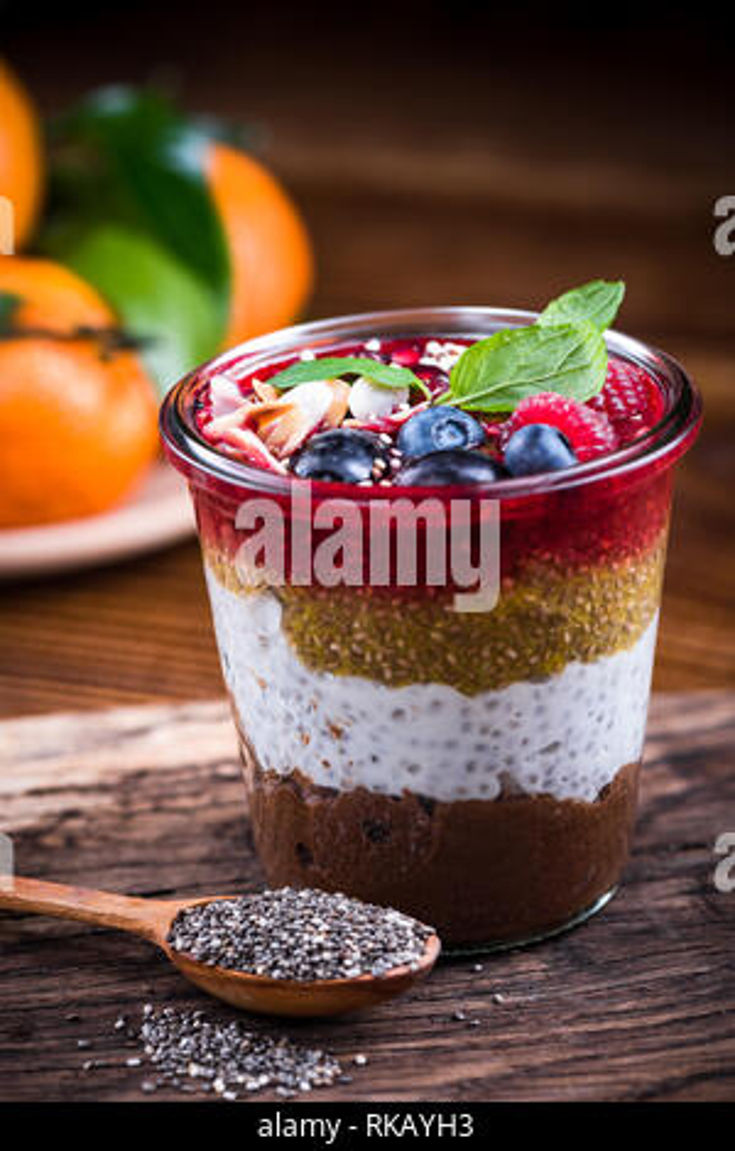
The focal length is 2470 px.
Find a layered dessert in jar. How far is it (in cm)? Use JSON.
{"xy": [403, 659], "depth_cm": 40.2}
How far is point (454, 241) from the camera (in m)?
0.80
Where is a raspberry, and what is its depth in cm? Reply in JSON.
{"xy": [567, 422], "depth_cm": 40.2}
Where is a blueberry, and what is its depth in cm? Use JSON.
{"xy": [449, 468], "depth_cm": 39.0}
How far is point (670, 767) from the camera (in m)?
0.49
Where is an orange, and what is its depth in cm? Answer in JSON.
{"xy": [260, 243], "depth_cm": 66.1}
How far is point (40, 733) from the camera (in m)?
0.51
